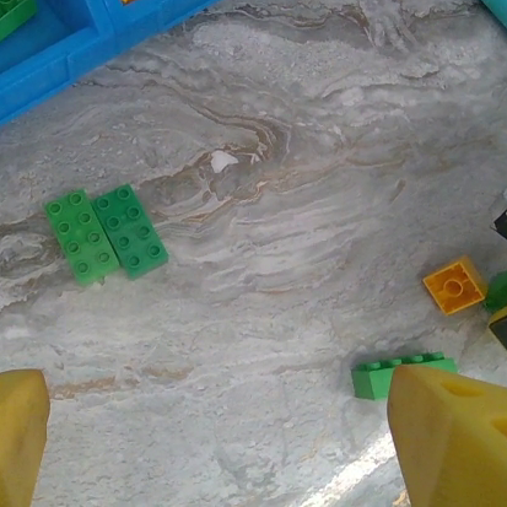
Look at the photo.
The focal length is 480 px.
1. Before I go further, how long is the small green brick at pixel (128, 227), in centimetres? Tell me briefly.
close to 6.4 cm
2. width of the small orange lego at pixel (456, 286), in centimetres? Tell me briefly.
I'd put it at 3.7 cm.
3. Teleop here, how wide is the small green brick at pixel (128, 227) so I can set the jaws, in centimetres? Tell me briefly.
3.2 cm or so.
